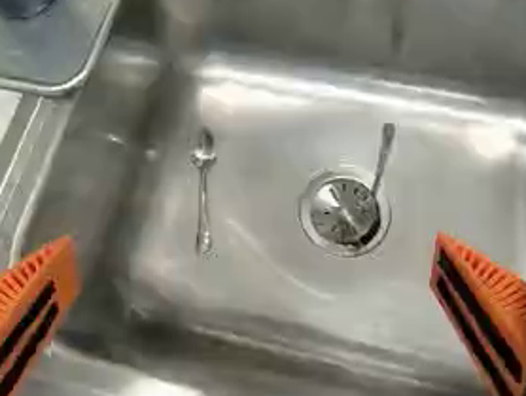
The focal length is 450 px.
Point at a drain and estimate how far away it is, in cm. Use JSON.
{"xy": [343, 218], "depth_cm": 55.6}
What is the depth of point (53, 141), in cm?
39.7
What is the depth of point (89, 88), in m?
0.430
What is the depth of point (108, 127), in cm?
46.7
